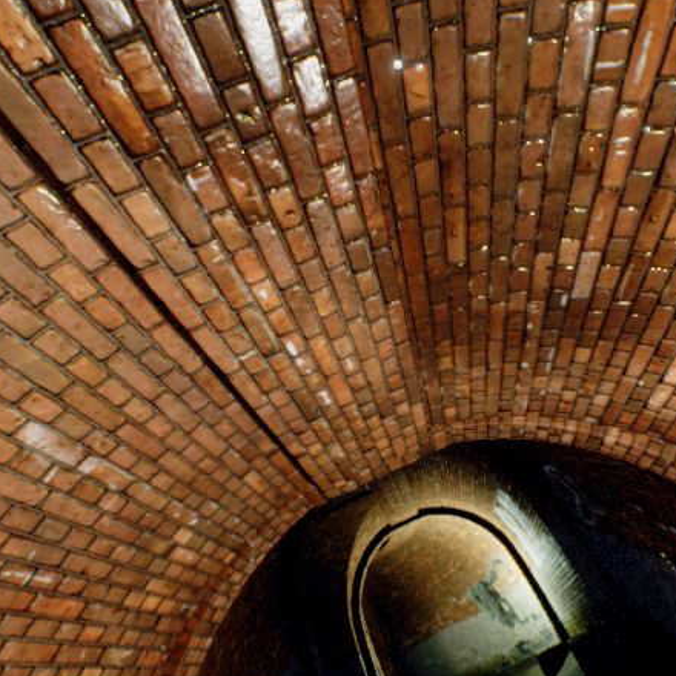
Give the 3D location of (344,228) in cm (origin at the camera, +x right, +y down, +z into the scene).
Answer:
(3, -37, 172)

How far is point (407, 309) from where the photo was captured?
2334 mm

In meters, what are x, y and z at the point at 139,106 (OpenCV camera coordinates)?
(-0.46, -0.54, 1.26)

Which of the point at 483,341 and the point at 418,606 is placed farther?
the point at 418,606

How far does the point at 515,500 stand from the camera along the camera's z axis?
9.28 meters

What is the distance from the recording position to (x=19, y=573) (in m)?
1.96

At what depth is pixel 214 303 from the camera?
5.82ft

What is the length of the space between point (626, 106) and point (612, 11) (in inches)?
11.4

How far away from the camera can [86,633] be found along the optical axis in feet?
7.65

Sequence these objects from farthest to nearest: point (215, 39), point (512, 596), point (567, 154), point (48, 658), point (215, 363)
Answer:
point (512, 596)
point (48, 658)
point (215, 363)
point (567, 154)
point (215, 39)

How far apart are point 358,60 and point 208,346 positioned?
109cm

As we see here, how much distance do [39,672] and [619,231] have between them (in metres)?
3.04

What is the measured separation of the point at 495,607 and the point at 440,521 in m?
3.14

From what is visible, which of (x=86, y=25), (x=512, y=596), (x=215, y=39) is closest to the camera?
(x=86, y=25)

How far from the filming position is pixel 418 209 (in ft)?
6.18

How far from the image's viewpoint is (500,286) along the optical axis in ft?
7.35

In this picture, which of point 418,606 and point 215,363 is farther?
point 418,606

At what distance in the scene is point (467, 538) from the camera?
45.2ft

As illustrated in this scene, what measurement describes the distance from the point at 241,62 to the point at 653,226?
1.56 metres

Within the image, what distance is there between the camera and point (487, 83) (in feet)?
4.98

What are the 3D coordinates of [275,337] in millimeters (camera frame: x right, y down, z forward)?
(-241, 4, 2004)

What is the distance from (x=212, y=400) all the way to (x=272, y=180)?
115 cm

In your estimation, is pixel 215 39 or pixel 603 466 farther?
pixel 603 466
